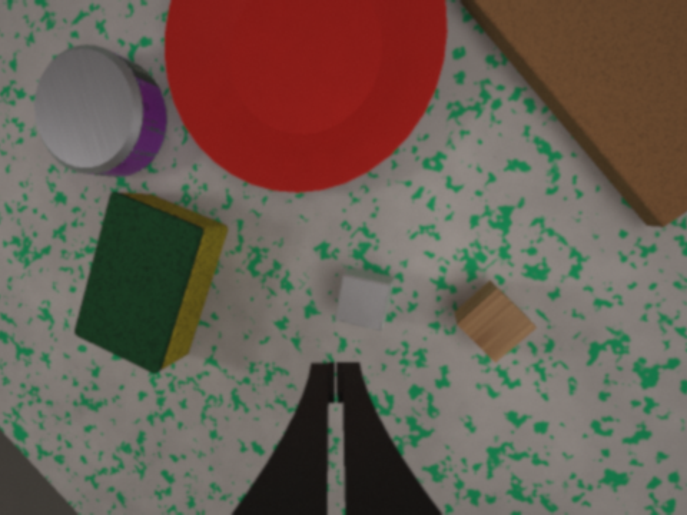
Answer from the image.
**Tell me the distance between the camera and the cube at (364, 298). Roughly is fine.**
26 cm

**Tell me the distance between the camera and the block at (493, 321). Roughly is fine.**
25 cm

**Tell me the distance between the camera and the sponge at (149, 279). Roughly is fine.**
28 cm

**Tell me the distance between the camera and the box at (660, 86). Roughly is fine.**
23 cm

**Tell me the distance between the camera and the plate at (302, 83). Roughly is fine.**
28 cm

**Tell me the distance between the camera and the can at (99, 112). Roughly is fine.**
28 cm

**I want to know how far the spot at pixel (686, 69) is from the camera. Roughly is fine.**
22 cm

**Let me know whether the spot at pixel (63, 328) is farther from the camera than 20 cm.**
Yes

